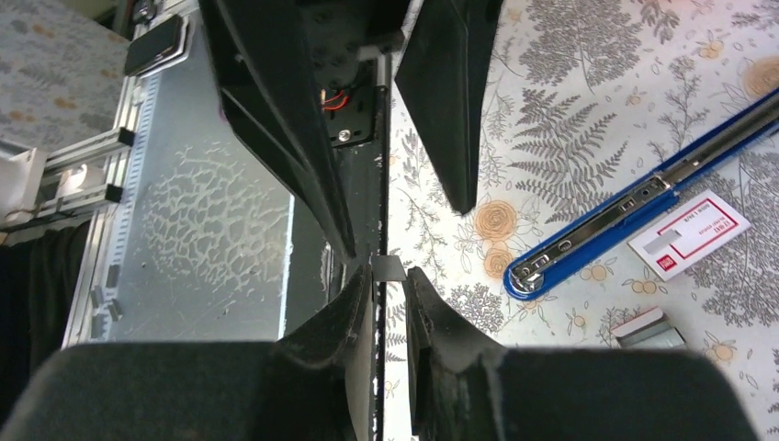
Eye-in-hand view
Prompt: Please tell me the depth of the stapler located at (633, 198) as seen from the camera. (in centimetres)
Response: around 30.3 centimetres

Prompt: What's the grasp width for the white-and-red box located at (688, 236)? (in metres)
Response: around 0.039 metres

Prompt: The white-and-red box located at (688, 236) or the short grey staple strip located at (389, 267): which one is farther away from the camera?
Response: the white-and-red box

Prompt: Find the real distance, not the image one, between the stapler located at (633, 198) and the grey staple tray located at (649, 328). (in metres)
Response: around 0.098 metres

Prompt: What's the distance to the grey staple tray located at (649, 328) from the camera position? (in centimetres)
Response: around 29.2 centimetres

